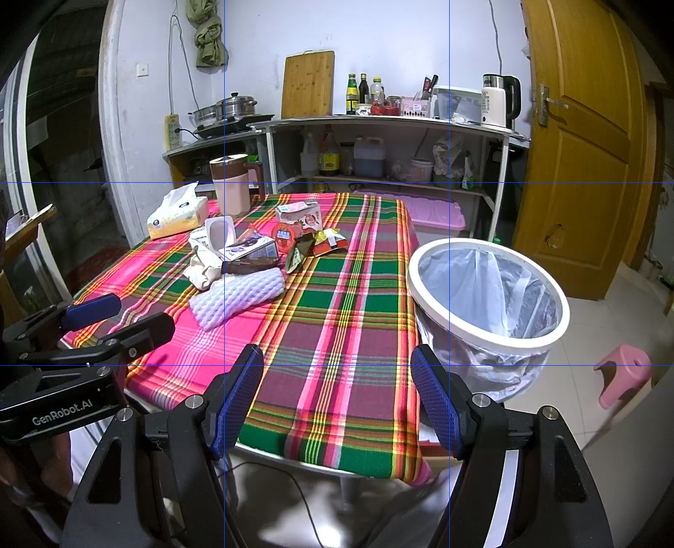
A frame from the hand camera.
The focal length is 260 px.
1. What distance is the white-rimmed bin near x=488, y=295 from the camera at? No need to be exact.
401 millimeters, roughly.
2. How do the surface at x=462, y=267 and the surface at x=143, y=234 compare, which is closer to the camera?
Should be the surface at x=462, y=267.
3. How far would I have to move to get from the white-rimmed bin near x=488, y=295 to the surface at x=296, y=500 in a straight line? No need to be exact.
It's about 630 millimeters.
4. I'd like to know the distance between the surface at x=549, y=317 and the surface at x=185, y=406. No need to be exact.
Estimated: 418 millimeters.
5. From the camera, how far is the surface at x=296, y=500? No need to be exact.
About 466 millimeters from the camera.
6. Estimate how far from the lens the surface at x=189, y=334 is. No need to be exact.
Looks like 257 millimeters.
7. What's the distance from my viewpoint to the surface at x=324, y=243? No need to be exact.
379 millimeters from the camera.
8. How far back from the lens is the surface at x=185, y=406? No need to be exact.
It's about 70 millimeters away.
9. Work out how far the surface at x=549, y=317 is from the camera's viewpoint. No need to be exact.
279 millimeters, roughly.
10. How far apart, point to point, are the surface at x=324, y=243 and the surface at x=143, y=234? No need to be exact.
The distance is about 1403 millimeters.
